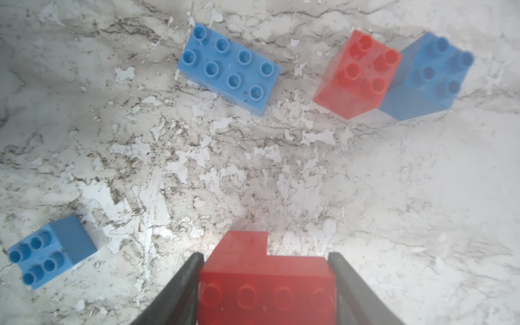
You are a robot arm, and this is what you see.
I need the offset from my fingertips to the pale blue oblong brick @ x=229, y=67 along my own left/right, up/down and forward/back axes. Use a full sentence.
The fingertips will meet the pale blue oblong brick @ x=229, y=67 after a gripper-frame move of 2.3 cm to the left, 8.6 cm up and 7.2 cm forward.
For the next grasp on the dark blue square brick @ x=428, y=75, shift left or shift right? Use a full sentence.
Measured against the claw, the dark blue square brick @ x=428, y=75 lies right.
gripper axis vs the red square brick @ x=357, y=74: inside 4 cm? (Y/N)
N
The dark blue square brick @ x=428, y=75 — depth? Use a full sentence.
The distance from the camera to the dark blue square brick @ x=428, y=75 comes out to 10.6 cm.
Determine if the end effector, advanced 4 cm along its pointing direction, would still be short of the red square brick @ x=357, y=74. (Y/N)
Y
